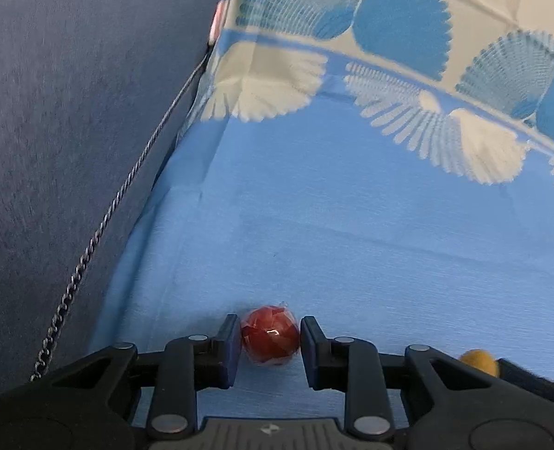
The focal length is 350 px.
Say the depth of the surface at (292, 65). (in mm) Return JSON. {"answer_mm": 378}
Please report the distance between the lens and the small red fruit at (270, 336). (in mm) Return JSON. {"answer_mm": 141}
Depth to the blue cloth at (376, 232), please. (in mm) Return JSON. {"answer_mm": 264}
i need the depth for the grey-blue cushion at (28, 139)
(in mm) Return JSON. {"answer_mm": 110}
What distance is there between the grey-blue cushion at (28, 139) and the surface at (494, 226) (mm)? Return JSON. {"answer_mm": 368}
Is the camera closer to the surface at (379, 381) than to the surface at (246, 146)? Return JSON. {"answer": true}
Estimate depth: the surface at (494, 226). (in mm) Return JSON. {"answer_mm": 293}
